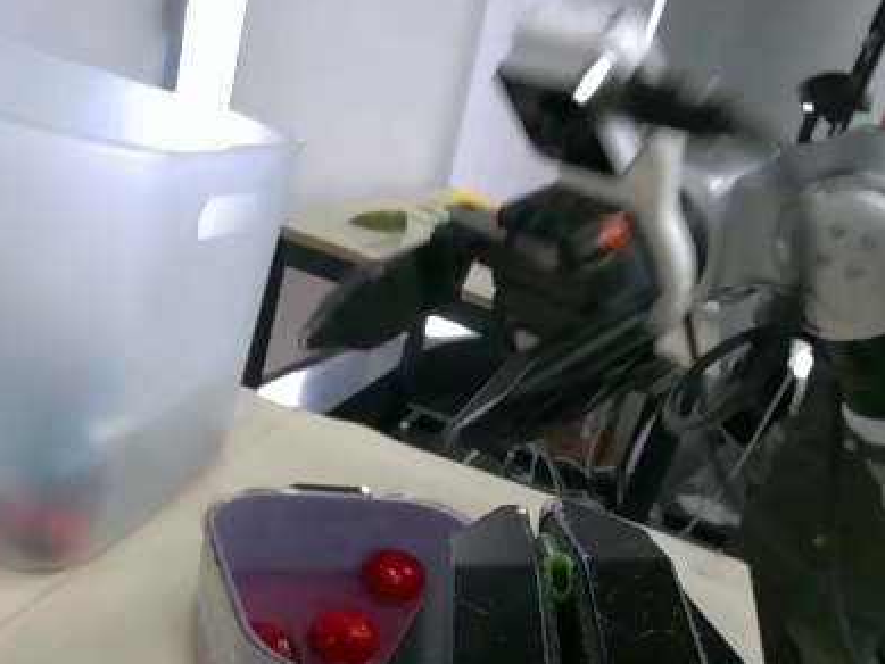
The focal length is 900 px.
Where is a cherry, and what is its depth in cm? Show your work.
Pixel: (344, 635)
Edges: (310, 638), (378, 638)
Apparent size = 378 - 310 = 68 px
True size ≈ 3.1 cm
Depth = focal length * true size / apparent size = 900 * 3.1 / 68 = 41.0 cm
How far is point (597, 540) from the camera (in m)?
0.080
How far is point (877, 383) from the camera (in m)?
0.344
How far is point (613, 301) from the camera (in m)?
0.290
